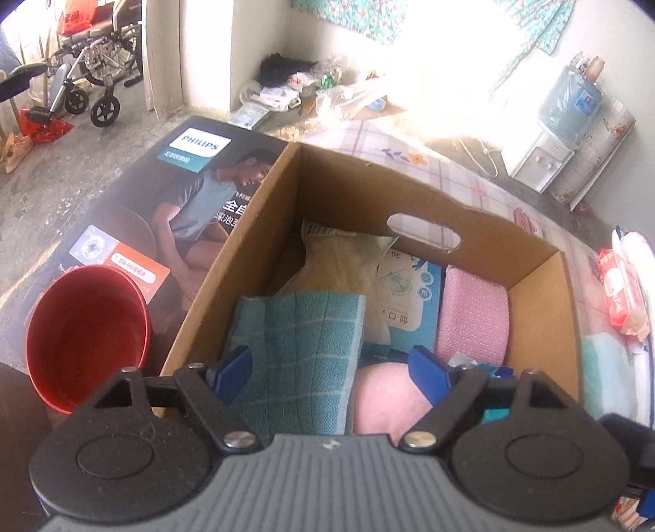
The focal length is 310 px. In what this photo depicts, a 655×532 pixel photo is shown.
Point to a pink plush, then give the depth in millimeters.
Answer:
(389, 401), 188 millimeters

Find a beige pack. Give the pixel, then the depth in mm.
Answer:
(339, 262), 270 mm

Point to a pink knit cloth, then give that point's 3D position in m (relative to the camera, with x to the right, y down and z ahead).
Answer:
(475, 315), at (0.146, 0.036, 0.285)

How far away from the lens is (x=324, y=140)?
0.475 m

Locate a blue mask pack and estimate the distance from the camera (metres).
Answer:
(409, 303), 0.291 metres

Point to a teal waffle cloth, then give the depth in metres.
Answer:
(298, 351), 0.228 metres

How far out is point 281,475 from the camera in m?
0.049

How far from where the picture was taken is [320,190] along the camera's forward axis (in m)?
0.278

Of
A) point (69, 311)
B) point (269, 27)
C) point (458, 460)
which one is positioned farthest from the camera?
point (269, 27)

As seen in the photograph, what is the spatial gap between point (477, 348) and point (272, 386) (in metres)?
0.193

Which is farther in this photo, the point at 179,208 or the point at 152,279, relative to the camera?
the point at 179,208

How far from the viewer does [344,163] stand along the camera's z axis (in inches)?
9.80

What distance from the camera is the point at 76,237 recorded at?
32.7 centimetres

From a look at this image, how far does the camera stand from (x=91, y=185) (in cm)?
87.9

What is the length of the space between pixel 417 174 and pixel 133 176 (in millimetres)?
457

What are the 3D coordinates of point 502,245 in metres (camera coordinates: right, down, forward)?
(0.171, -0.034, 0.272)

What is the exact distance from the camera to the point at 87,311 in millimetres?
255

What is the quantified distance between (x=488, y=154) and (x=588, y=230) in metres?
0.832

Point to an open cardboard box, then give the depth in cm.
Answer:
(348, 192), 27.4 cm

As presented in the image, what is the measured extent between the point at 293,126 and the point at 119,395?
1.360m

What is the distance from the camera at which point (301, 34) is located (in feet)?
4.221

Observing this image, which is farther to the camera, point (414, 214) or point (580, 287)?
point (580, 287)

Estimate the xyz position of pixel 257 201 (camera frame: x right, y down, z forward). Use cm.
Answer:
(-5.1, -5.4, 20.1)
